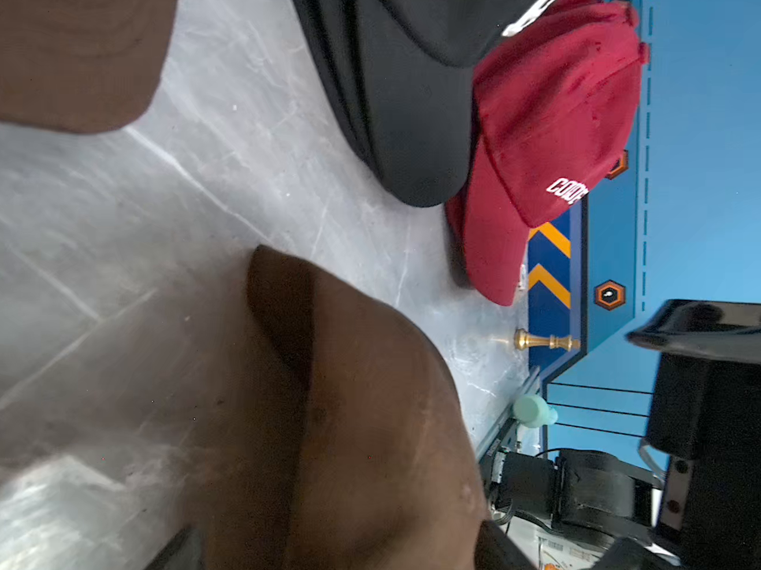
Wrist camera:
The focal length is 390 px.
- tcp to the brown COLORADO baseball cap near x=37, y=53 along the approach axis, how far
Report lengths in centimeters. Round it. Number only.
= 4
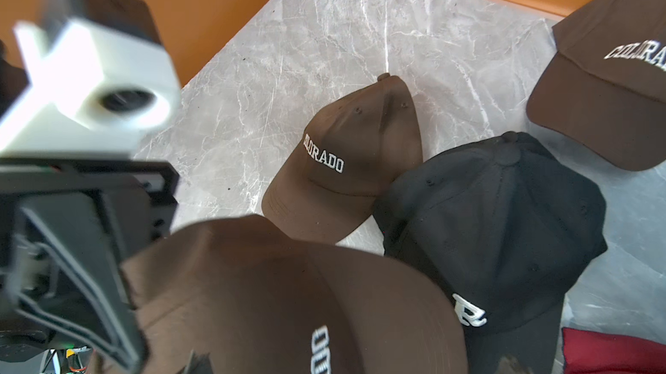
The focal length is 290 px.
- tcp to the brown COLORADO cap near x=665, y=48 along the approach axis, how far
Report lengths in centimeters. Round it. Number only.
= 26
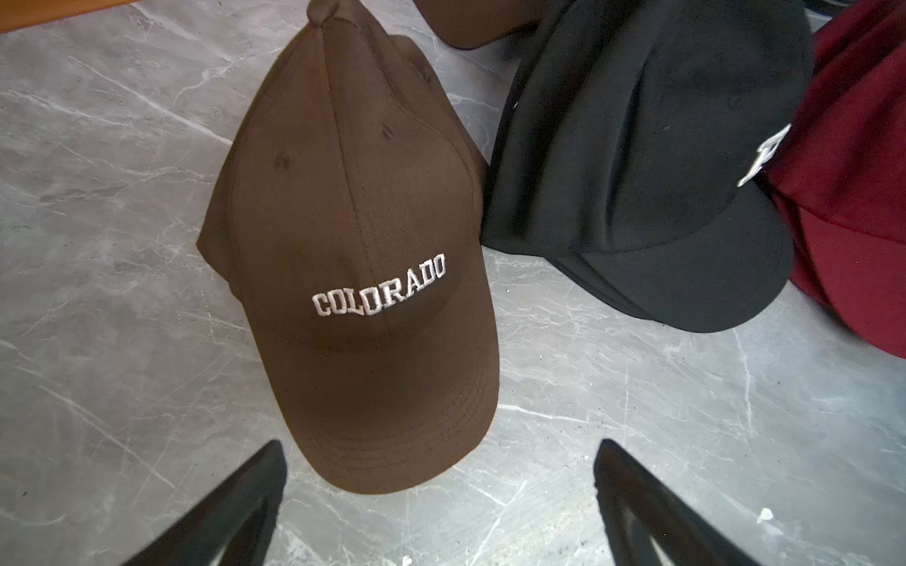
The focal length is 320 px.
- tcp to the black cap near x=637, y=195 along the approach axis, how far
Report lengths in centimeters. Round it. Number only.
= 13
